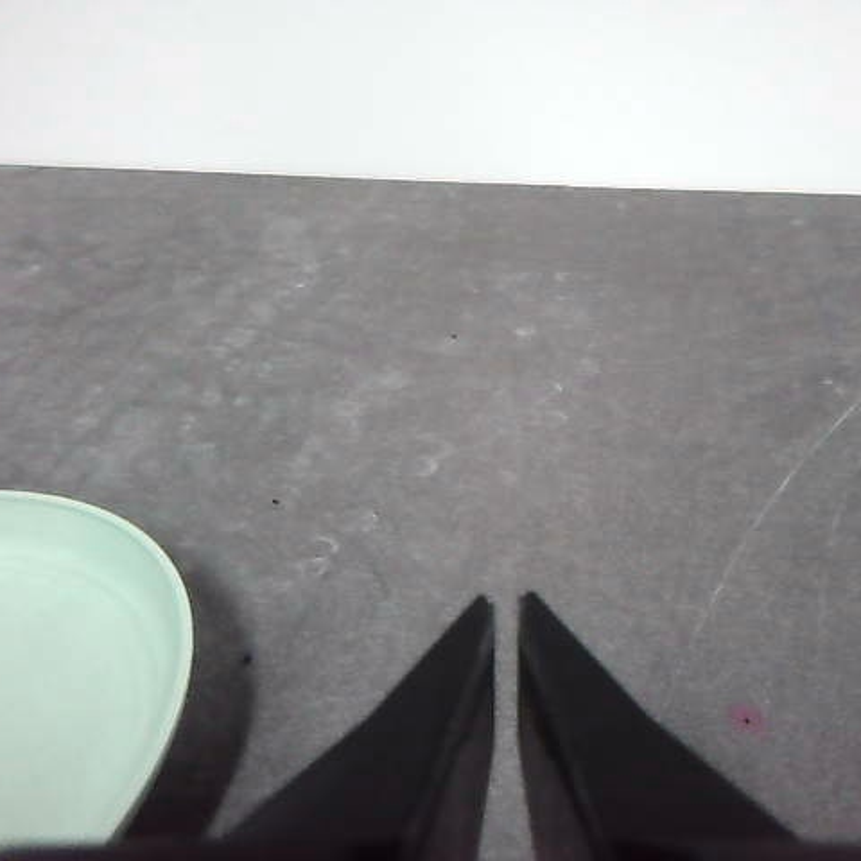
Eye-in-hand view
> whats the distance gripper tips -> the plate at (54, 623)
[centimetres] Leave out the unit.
21.9
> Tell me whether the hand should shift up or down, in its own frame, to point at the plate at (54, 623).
down
